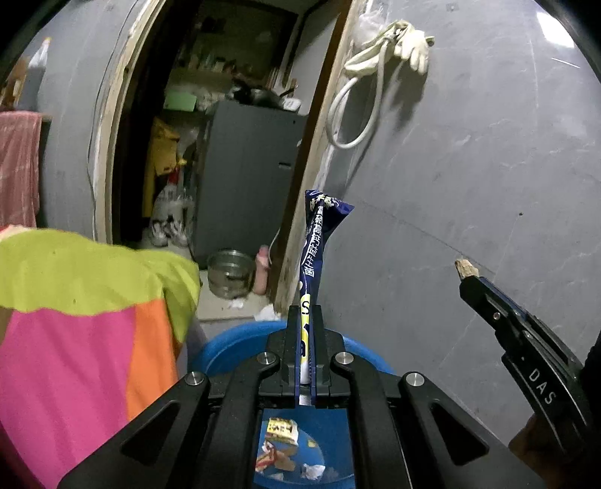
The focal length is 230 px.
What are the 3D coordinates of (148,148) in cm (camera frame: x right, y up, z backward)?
(-89.7, 61.6, -102.1)

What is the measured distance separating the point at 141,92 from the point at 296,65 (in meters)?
1.10

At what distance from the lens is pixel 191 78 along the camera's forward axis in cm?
125.8

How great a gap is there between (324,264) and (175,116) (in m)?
1.53

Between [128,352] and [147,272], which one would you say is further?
[147,272]

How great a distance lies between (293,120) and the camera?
1002mm

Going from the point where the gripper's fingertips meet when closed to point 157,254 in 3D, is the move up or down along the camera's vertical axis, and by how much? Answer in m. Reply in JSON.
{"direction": "up", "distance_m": 0.034}

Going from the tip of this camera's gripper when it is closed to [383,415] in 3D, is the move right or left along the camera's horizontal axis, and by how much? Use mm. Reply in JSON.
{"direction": "right", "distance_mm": 22}

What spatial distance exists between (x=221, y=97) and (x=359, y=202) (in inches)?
60.98

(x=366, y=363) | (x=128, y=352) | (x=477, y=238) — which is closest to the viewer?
(x=366, y=363)

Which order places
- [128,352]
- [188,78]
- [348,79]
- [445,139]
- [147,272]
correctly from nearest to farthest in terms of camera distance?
[128,352]
[147,272]
[445,139]
[348,79]
[188,78]

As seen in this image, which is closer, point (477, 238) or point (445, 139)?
point (477, 238)

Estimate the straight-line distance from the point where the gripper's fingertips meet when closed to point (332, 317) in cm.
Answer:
78.0

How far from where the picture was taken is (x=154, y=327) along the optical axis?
131 mm

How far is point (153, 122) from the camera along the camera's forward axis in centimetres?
102.4

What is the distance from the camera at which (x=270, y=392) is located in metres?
0.06

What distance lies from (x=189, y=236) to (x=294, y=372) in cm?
135.2

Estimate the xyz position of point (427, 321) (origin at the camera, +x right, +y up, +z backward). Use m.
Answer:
(0.323, -0.175, -0.512)

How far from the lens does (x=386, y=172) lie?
25.51 inches

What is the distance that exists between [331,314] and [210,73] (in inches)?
75.86

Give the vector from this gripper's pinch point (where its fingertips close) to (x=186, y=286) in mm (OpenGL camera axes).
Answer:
(-121, 0, -91)

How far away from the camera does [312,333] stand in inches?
3.67

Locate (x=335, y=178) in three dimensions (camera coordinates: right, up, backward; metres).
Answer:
(0.123, 0.270, -0.797)

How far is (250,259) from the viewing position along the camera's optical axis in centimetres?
106.3

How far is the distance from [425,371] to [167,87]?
220.1 centimetres

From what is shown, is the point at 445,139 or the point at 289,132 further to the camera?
the point at 289,132

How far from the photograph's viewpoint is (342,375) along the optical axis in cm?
7.0
